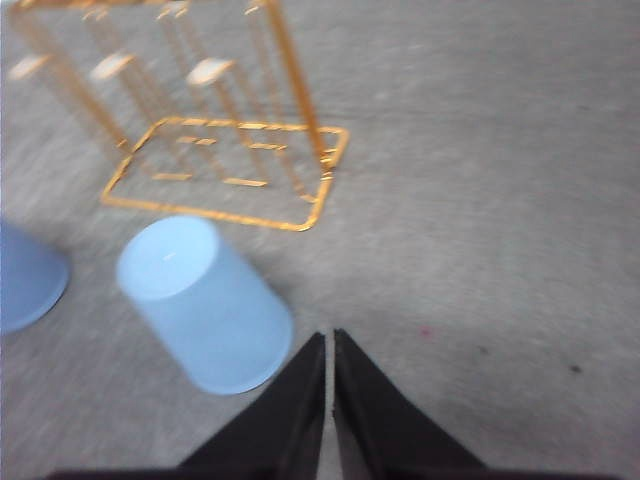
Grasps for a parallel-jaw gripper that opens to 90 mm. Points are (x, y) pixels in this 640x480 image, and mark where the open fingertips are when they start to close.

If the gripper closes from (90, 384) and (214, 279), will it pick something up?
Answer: No

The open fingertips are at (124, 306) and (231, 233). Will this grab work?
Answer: Yes

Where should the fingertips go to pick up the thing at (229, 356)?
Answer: [[135, 340], [254, 248]]

